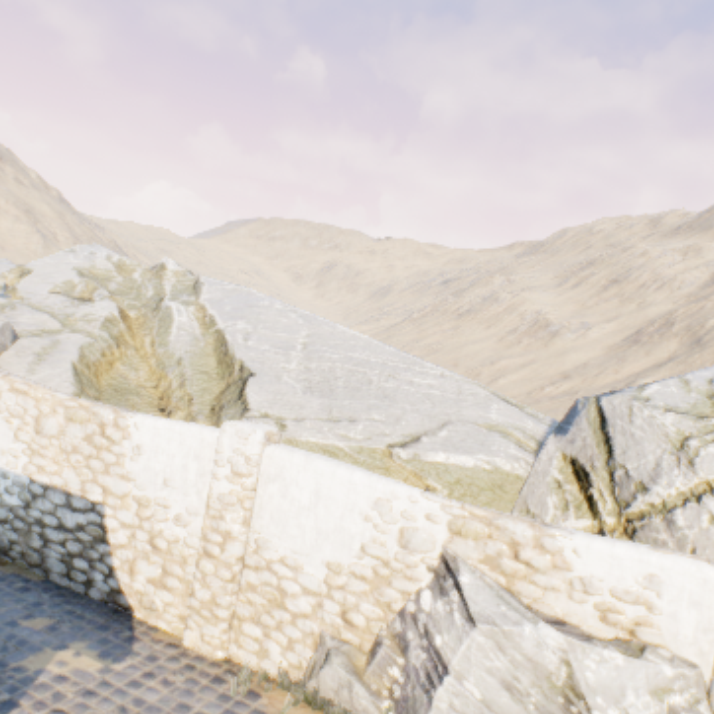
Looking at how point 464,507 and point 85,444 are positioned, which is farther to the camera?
point 85,444

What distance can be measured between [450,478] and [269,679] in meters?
4.32

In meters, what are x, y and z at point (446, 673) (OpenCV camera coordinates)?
(0.99, 3.52, 7.16)

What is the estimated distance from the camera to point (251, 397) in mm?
12828

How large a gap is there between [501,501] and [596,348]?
54.5 meters

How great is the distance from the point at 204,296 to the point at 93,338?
3.65 metres

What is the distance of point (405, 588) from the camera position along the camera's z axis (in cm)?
801

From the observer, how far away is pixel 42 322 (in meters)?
16.9

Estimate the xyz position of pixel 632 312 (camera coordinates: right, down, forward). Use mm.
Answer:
(29489, -4808, 68845)

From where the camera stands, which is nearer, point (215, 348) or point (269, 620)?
point (269, 620)

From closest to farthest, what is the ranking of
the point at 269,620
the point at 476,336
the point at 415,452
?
the point at 269,620
the point at 415,452
the point at 476,336

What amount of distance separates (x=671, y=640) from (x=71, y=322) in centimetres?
1548

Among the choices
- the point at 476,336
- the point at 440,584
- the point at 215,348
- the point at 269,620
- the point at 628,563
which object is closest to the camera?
the point at 628,563

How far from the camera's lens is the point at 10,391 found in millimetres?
10764

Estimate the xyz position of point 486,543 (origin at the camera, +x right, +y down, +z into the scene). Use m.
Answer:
(1.53, 2.23, 7.68)

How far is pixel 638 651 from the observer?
22.6 ft

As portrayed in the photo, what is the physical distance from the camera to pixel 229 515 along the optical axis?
348 inches

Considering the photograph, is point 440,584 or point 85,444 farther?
point 85,444

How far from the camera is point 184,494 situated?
9.30m

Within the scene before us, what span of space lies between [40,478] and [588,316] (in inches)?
2716

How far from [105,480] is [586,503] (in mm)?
7316

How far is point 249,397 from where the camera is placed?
12.8 meters

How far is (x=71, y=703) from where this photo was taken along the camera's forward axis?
288 inches
